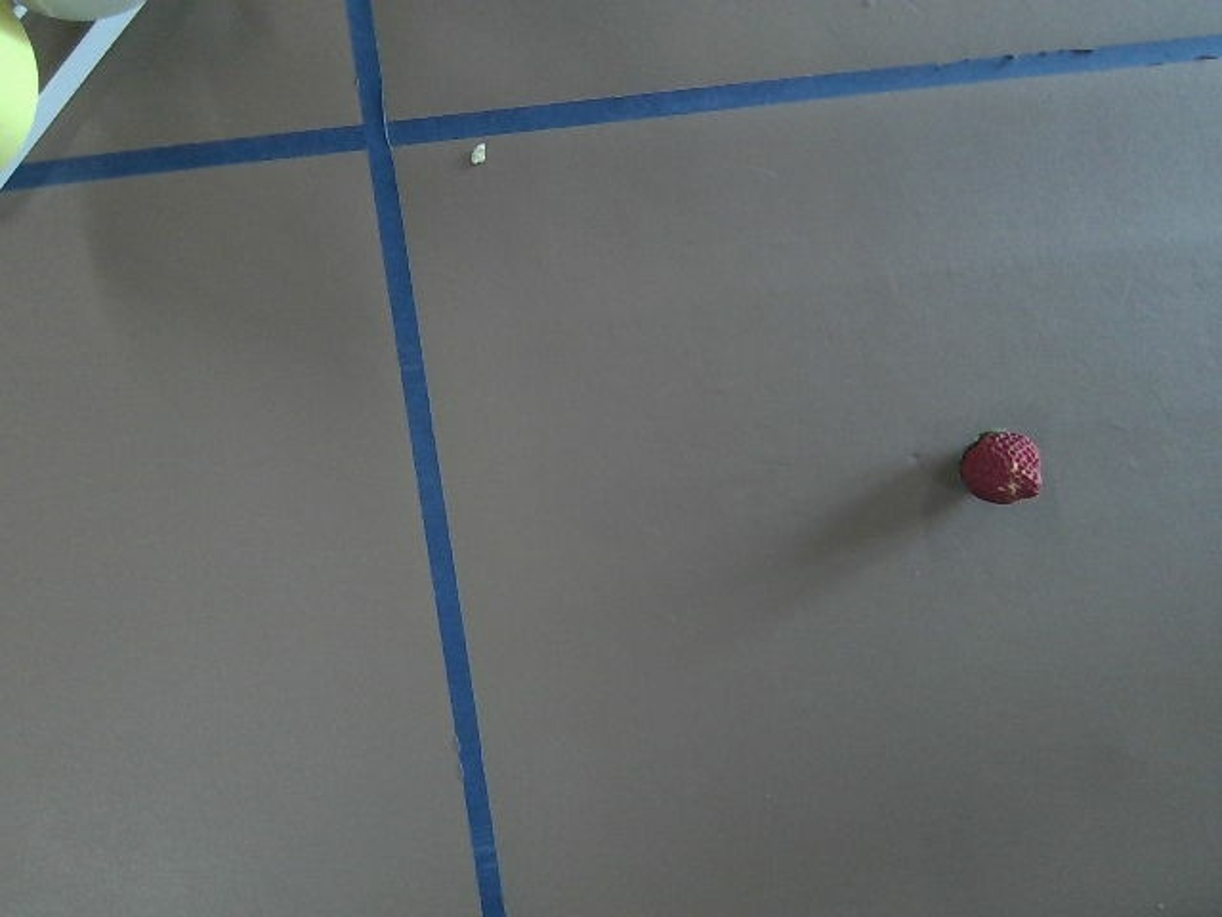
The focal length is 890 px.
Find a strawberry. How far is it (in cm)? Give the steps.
Position in the image: (999, 467)
Endpoints: (1001, 430), (1001, 503)
Size in pixels = 503 - 430 = 73 px
True size ≈ 3.0 cm
Distance from the camera = focal length * true size / size in pixels = 890 * 3.0 / 73 = 36.6 cm
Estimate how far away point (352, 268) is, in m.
0.356
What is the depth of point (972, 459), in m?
0.366
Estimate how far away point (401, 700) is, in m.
0.372
